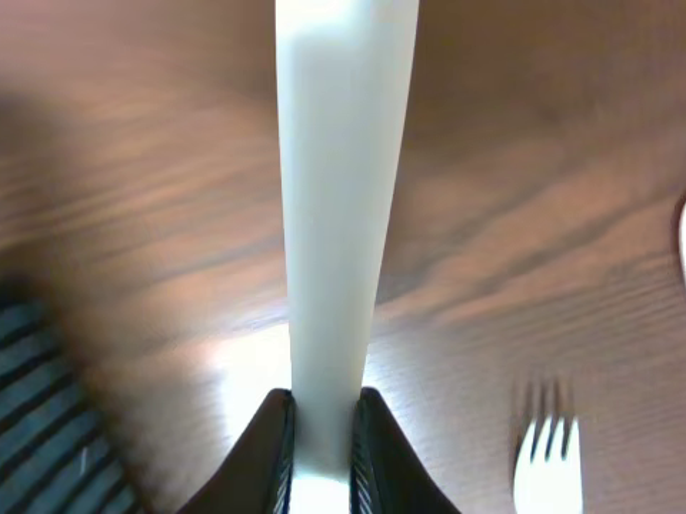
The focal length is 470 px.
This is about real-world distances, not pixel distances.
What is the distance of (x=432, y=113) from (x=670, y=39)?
0.275 ft

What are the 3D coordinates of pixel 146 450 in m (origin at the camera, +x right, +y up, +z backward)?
(-0.088, -0.087, -0.203)

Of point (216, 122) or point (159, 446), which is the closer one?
point (216, 122)

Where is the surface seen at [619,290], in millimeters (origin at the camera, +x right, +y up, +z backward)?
(105, -13, -180)

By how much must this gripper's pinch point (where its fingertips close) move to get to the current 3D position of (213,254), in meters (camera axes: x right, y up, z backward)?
(-0.048, 0.035, -0.091)

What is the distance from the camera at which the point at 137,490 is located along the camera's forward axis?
207 millimetres

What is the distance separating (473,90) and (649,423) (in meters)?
0.148

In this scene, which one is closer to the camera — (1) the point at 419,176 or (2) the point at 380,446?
(2) the point at 380,446

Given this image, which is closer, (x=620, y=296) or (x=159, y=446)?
(x=620, y=296)

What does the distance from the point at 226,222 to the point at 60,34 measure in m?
0.096

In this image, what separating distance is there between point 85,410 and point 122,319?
44 millimetres

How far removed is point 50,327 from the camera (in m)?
0.194

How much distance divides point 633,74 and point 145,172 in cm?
18.4

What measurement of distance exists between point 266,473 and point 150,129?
0.502 ft

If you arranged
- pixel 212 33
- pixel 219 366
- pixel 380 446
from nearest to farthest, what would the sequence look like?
pixel 380 446, pixel 212 33, pixel 219 366

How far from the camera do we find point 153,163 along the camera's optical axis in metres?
0.180

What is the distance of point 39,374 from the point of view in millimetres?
183

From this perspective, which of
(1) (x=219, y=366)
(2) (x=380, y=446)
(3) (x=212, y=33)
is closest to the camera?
(2) (x=380, y=446)

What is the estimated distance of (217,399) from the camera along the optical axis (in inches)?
7.75

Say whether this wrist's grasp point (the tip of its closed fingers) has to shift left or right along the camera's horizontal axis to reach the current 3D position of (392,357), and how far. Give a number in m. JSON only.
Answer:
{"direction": "right", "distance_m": 0.025}

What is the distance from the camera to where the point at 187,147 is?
178 millimetres

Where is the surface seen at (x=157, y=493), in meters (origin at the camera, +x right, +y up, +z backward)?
(-0.084, -0.108, -0.207)

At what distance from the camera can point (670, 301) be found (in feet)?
0.591

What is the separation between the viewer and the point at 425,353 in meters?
0.189

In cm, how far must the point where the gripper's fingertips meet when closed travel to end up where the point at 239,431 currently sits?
11.9

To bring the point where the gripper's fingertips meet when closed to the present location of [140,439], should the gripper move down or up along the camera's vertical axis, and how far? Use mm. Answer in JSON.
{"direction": "down", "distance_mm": 47}

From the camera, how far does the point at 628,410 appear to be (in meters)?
0.189
